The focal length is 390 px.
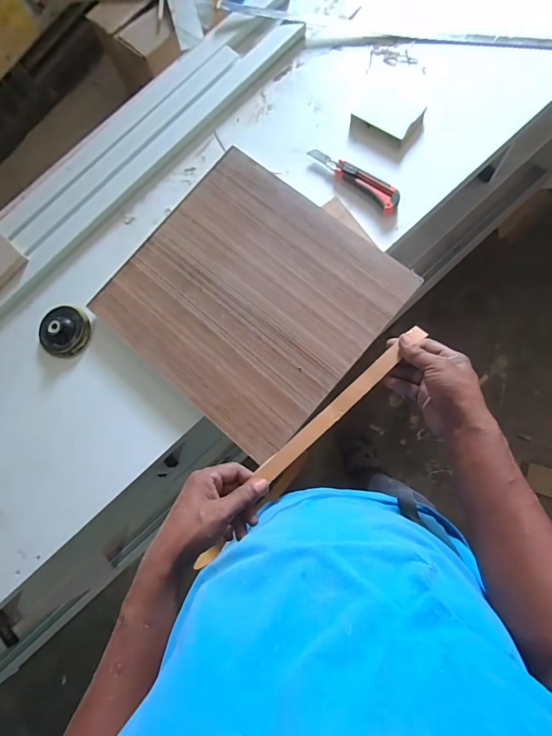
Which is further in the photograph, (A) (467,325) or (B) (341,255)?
(A) (467,325)

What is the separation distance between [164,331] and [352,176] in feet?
1.42

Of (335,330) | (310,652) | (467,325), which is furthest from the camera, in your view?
(467,325)

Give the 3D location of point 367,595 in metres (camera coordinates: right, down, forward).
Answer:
(0.066, 0.163, 0.272)

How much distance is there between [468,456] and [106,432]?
57.4 cm

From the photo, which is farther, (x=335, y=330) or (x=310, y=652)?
(x=335, y=330)

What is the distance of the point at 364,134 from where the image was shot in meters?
0.74

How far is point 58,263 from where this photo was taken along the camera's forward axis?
0.76 metres

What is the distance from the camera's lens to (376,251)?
25.73 inches

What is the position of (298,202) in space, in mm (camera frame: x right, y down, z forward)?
(40, -288, 696)

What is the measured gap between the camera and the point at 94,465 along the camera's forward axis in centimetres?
67.8

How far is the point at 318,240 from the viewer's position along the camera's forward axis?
674 mm

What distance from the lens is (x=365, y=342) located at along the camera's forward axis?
2.033ft

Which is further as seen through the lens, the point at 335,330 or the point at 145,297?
the point at 145,297

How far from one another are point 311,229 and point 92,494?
0.58 meters

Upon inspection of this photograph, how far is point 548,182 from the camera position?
1.39 m

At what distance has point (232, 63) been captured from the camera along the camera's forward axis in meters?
0.80

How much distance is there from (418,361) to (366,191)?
383 millimetres

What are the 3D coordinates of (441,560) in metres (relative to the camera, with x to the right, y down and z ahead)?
(0.149, 0.173, 0.340)

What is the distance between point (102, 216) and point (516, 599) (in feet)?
2.83

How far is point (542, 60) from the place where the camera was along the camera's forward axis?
0.73 meters

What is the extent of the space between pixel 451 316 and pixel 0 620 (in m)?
1.50

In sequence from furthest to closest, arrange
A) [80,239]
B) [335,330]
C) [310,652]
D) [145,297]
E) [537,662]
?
[80,239] > [145,297] > [335,330] > [537,662] > [310,652]
